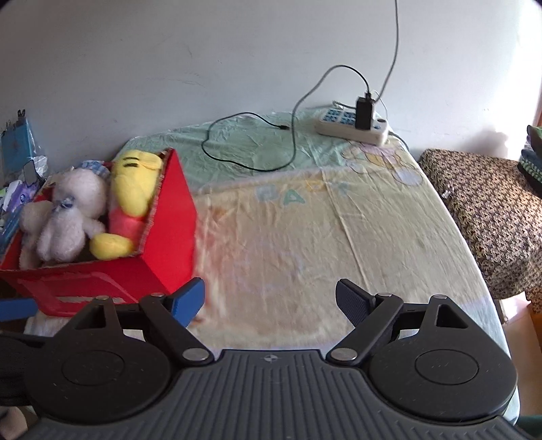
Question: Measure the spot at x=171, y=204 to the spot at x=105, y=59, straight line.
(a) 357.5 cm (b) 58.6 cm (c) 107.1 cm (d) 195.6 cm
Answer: (b)

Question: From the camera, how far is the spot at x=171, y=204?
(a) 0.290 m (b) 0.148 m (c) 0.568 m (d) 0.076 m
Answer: (a)

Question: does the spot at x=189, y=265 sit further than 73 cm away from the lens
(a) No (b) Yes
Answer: (a)

